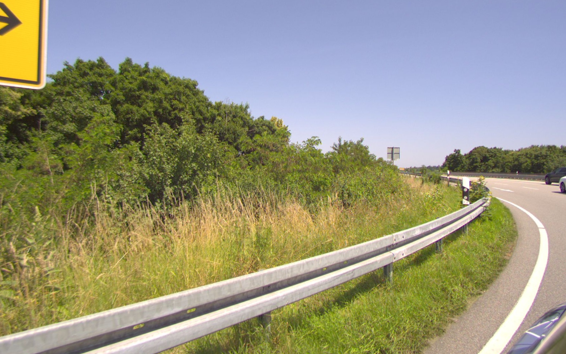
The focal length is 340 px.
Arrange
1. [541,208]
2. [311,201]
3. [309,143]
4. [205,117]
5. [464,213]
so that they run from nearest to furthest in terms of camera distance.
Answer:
[464,213], [311,201], [309,143], [541,208], [205,117]

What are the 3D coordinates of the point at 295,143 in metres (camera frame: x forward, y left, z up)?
(10.95, -0.41, 1.05)

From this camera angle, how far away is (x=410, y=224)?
851 centimetres

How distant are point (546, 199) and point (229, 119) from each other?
3146 centimetres

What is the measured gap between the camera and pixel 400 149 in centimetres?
5178

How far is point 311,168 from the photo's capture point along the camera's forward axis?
1183 centimetres

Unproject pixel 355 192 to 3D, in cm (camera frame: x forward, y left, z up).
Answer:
(1086, -229, -47)

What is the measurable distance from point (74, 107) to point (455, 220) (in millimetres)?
21185

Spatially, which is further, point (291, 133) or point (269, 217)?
point (291, 133)

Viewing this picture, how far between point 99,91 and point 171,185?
102 ft

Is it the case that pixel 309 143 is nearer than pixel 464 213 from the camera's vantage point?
No

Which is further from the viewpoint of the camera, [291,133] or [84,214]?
[291,133]

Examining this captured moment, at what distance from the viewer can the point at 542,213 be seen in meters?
11.2

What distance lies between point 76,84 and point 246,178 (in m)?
27.4

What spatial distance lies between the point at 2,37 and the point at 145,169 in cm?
493

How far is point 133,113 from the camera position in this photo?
2849 centimetres

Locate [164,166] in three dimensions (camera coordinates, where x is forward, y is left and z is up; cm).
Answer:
(865, 309, 26)

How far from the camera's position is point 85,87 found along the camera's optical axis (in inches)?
1141

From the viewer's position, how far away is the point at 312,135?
37.4 ft

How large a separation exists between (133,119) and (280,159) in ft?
76.0

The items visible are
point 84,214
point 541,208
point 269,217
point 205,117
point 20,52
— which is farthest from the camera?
point 205,117

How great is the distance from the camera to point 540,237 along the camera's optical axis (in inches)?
303

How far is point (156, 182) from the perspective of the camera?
733 cm
